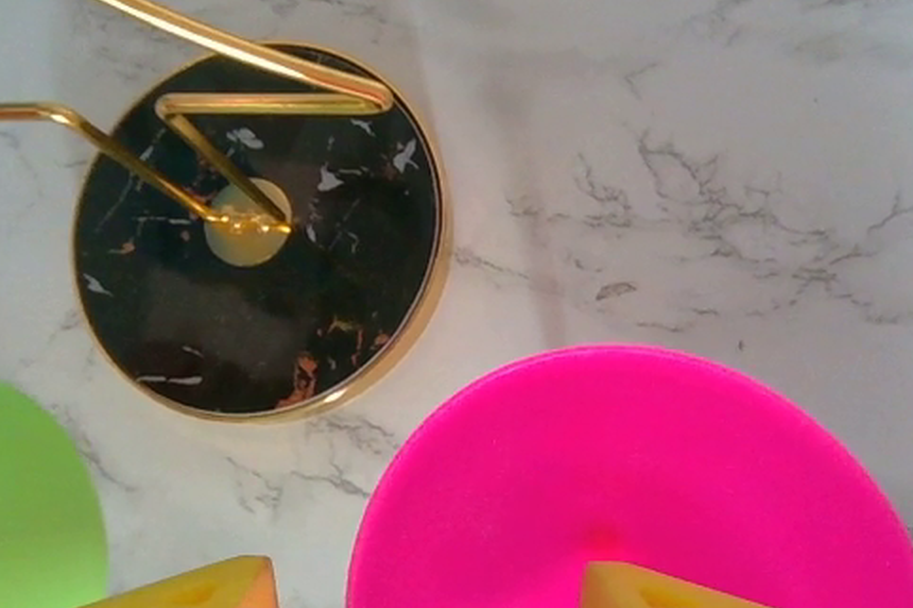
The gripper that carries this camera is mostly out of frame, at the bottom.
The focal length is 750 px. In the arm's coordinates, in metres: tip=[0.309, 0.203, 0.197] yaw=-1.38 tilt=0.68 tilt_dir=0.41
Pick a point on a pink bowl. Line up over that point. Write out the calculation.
Pink bowl: at (656, 459)
Spot straight below the gripper: (454, 576)
Offset right in the image ≈ 0.032 m
Offset up in the image ≈ 0.017 m
Image right, in the arm's axes = (cos(yaw), sin(yaw)) = (cos(-1.38), sin(-1.38)) = (0.190, -0.982)
Image up, in the arm's axes = (-sin(yaw), cos(yaw)) = (0.982, 0.190)
Move = offset right · image right + offset up · image up = 0.032 · (0.190, -0.982) + 0.017 · (0.982, 0.190) = (0.023, -0.028) m
Target = tip + move = (0.309, 0.203) + (0.023, -0.028) = (0.332, 0.175) m
Distance to move = √(0.023² + (-0.028)²) = 0.036 m
Already lined up (within 0.02 m)? 0.036 ≥ 0.02, so no
